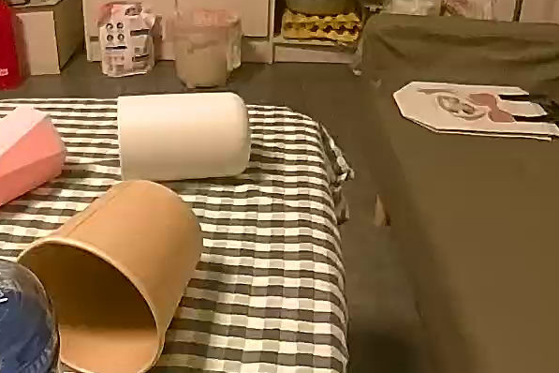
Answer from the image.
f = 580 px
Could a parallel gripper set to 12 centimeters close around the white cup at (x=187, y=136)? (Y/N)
Y
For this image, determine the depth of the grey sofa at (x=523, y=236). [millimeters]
737 millimeters
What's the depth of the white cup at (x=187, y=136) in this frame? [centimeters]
43.8 centimeters
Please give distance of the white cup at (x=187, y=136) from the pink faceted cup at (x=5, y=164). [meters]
0.142 meters
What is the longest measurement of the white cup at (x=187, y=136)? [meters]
0.102 meters
